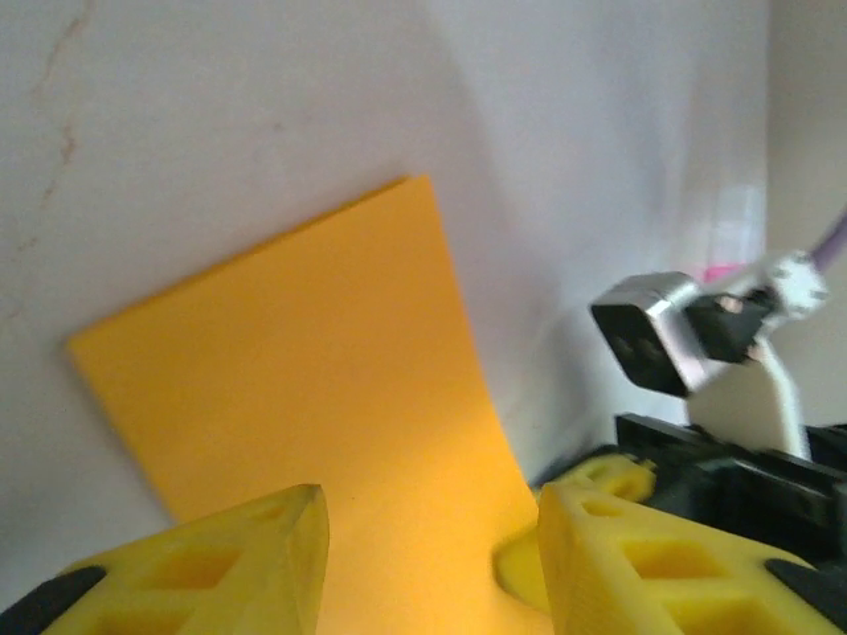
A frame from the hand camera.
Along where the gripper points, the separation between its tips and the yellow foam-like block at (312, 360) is 1.8 inches.
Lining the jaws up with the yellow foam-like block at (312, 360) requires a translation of 1.2 inches left and 0.1 inches up.
